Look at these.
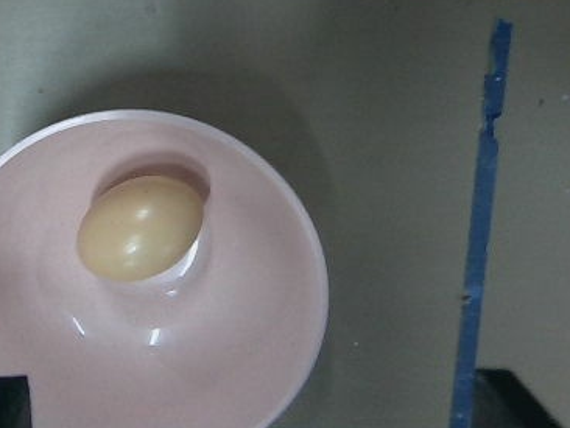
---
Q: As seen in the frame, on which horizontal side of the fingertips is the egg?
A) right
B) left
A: B
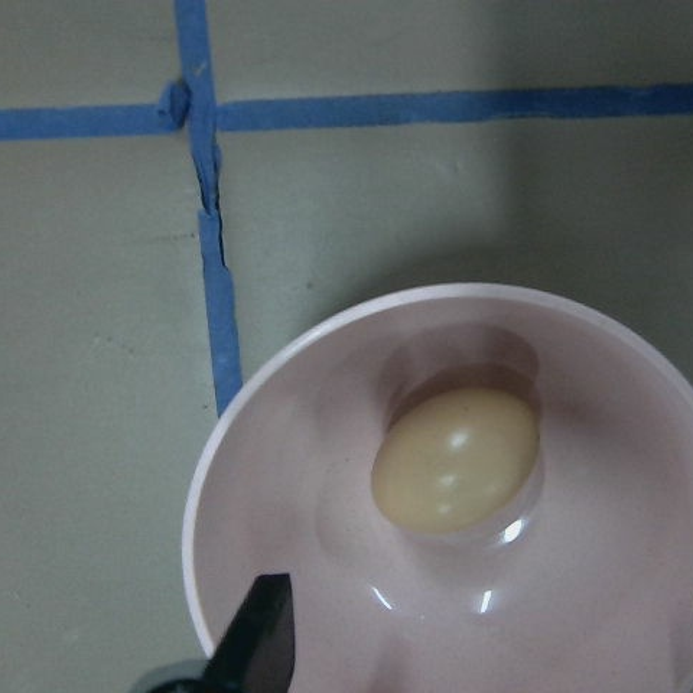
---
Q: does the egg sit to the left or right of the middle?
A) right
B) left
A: A
